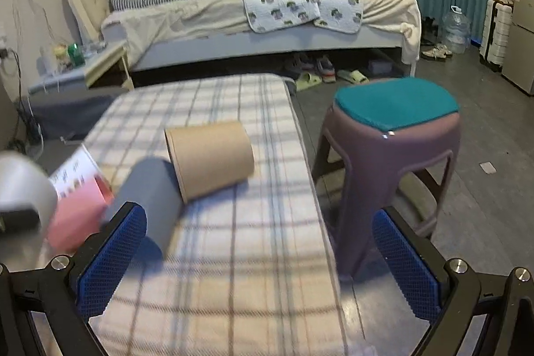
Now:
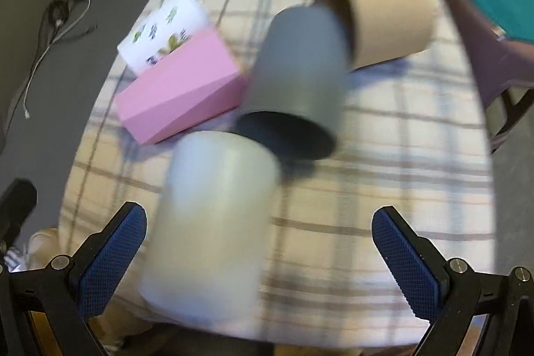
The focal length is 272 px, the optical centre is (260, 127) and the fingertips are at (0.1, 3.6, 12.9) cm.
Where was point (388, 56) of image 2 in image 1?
[216, 184]
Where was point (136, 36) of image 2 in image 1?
[55, 177]
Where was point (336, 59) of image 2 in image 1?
[167, 194]
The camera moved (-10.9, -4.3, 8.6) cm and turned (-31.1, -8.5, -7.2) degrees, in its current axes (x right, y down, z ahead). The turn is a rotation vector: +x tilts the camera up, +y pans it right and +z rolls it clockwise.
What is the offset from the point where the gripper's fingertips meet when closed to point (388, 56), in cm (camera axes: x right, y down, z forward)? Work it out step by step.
Same point in image 1: (216, 184)
Lens distortion: too large to triangulate
Estimated depth ~ 20.2 cm
Right of the camera ~ 10.7 cm
Down from the camera ~ -5.9 cm
From the fingertips = (right, down, depth) - fingertips = (10.7, -5.9, 20.2) - (0.1, 3.6, 12.9) = (10.6, -9.5, 7.3) cm
Is that point where the fingertips would close? no
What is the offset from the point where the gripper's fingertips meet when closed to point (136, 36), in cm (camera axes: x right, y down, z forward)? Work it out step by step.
Same point in image 1: (55, 177)
Lens distortion: too large to triangulate
Estimated depth ~ 20.8 cm
Right of the camera ~ -10.7 cm
Down from the camera ~ -7.9 cm
From the fingertips = (right, down, depth) - fingertips = (-10.7, -7.9, 20.8) - (0.1, 3.6, 12.9) = (-10.8, -11.5, 7.9) cm
Is that point where the fingertips would close? no
